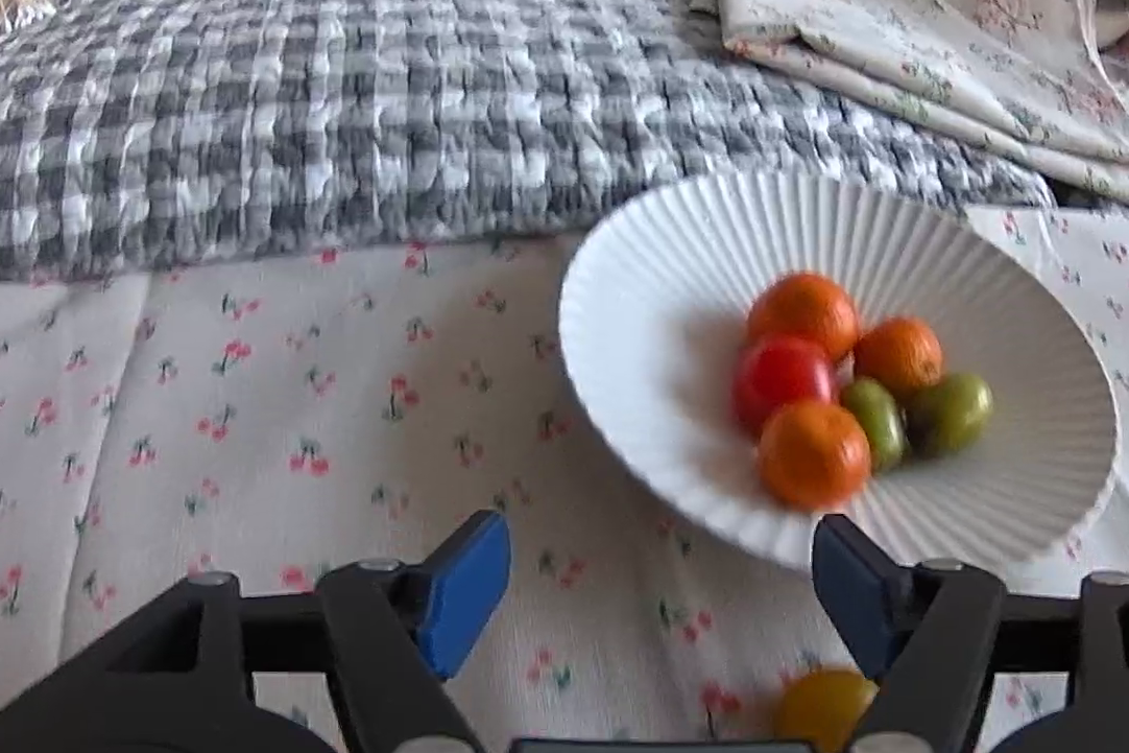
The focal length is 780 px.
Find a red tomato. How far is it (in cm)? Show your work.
Position in the image: (778, 371)
Edge pixels: (733, 398), (826, 357)
Apparent size = √((826 − 733)² + (398 − 357)²) = 102 px
Physical size ≈ 3.6 cm
Depth = focal length × physical size / apparent size = 780 × 3.6 / 102 = 27.5 cm
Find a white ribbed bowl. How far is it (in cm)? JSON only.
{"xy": [663, 286], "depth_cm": 30.7}
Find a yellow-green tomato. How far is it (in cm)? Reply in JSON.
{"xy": [946, 414], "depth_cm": 26.6}
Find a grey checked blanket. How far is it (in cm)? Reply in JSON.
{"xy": [315, 74], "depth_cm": 33.2}
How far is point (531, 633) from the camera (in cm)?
21.5
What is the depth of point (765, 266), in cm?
33.4
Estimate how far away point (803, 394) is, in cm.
26.0
